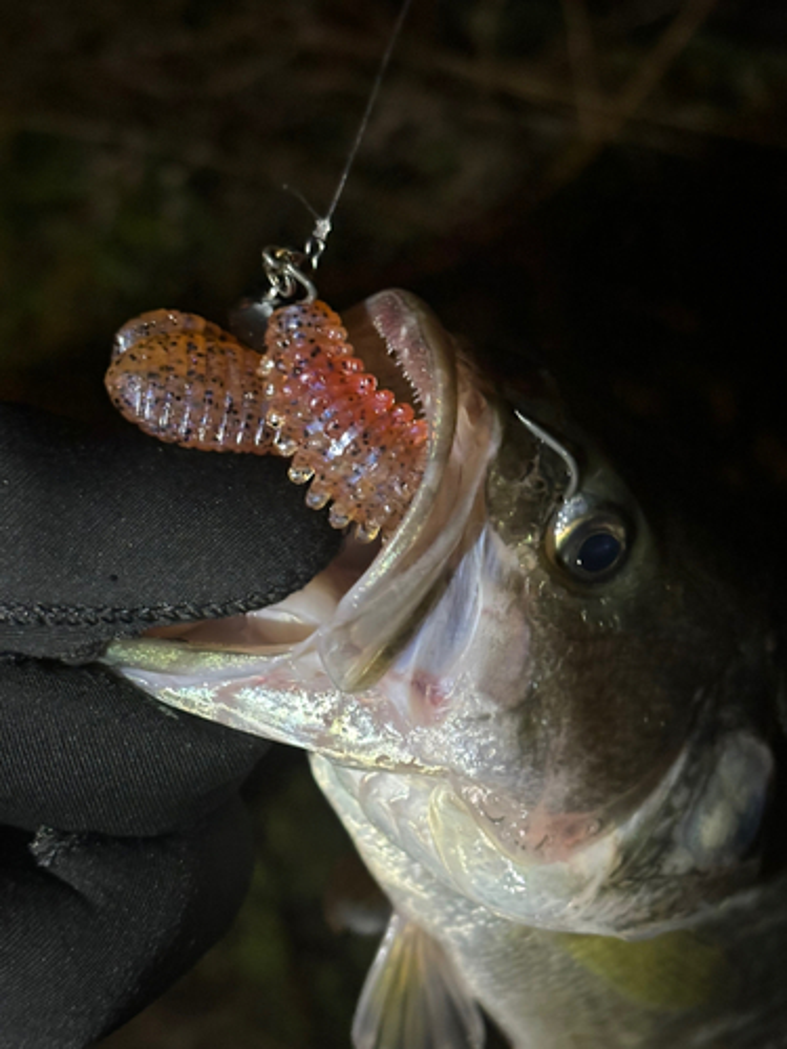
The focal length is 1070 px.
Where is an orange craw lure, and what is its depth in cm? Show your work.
Pixel: (278, 405)
Edges: (118, 334), (420, 468)
Apparent size = sqrt((420 - 118)^2 + (468 - 334)^2) = 330 px
Physical size ≈ 5.0 cm
Depth = focal length * physical size / apparent size = 1070 * 5.0 / 330 = 16.2 cm
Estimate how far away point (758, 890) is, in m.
0.210
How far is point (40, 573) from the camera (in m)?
0.171
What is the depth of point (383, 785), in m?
0.198
